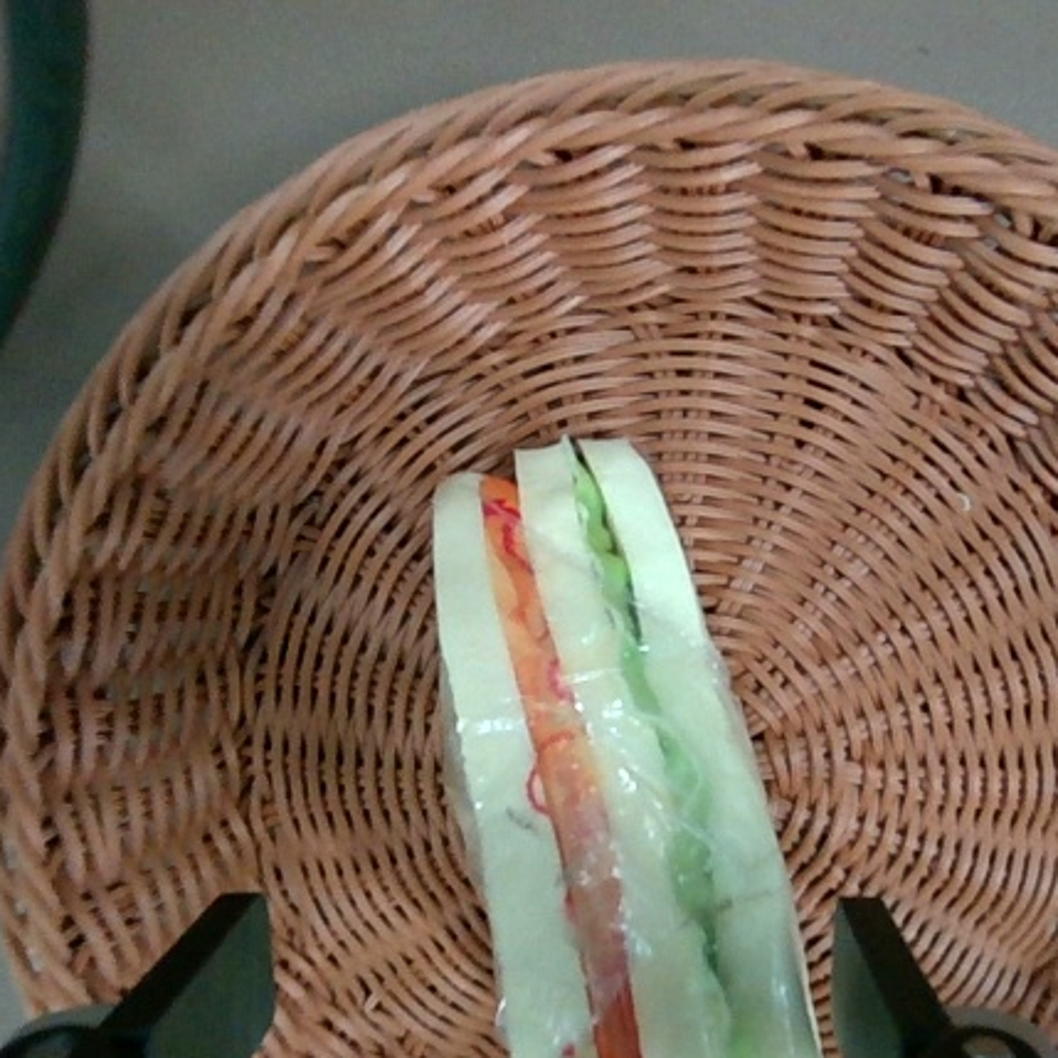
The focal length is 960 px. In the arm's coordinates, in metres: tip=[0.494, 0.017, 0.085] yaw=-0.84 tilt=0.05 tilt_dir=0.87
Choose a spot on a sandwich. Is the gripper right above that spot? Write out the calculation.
Sandwich: pixel (612, 889)
Going straight down, the gripper lands at: (559, 910)
Offset right in the image ≈ 0.009 m
Offset up in the image ≈ 0.009 m
Image right, in the arm's axes = (cos(yaw), sin(yaw)) = (cos(-0.84), sin(-0.84)) = (0.667, -0.745)
Image up, in the arm's axes = (-sin(yaw), cos(yaw)) = (0.745, 0.667)
Move = offset right × image right + offset up × image up = 0.009 × (0.667, -0.745) + 0.009 × (0.745, 0.667) = (0.013, -0.001) m
Target = tip + move = (0.494, 0.017) + (0.013, -0.001) = (0.507, 0.016) m
Distance to move = √(0.013² + (-0.001)²) = 0.013 m
Lined up (within 0.02 m)? 0.013 < 0.02, so yes
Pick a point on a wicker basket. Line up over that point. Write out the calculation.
Wicker basket: pixel (1017, 494)
Going straight down, the gripper lands at: (559, 910)
Offset right in the image ≈ 0.105 m
Offset up in the image ≈ 0.071 m
Image right, in the arm's axes = (cos(yaw), sin(yaw)) = (cos(-0.84), sin(-0.84)) = (0.667, -0.745)
Image up, in the arm's axes = (-sin(yaw), cos(yaw)) = (0.745, 0.667)
Move = offset right × image right + offset up × image up = 0.105 × (0.667, -0.745) + 0.071 × (0.745, 0.667) = (0.123, -0.031) m
Target = tip + move = (0.494, 0.017) + (0.123, -0.031) = (0.617, -0.014) m
Distance to move = √(0.123² + (-0.031)²) = 0.127 m
Lined up before moving (within 0.02 m)? 0.127 ≥ 0.02, so no
